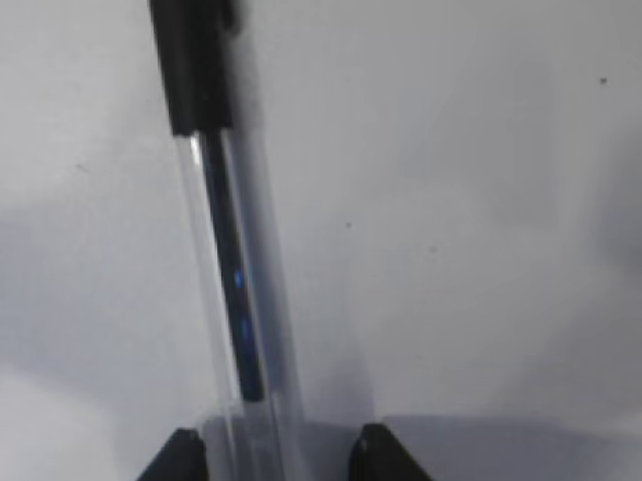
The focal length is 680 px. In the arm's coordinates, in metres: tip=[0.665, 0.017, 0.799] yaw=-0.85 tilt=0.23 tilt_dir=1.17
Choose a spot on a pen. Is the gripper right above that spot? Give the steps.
Pen: pixel (235, 296)
Going straight down, the gripper lands at: (274, 446)
Gap right in the picture: about -0.007 m
Gap up in the picture: about 0.027 m
Picture right, in the arm's axes = (cos(yaw), sin(yaw)) = (cos(-0.85), sin(-0.85)) = (0.660, -0.751)
Picture up, in the arm's axes = (-sin(yaw), cos(yaw)) = (0.751, 0.660)
Move = gap right * picture right + gap up * picture up = -0.007 * (0.660, -0.751) + 0.027 * (0.751, 0.660) = (0.016, 0.023) m
Goal = tip + move = (0.665, 0.017) + (0.016, 0.023) = (0.681, 0.040) m
Distance to move = sqrt(0.016^2 + 0.023^2) = 0.028 m
Lined up (within 0.02 m)? 0.028 >= 0.02, so no
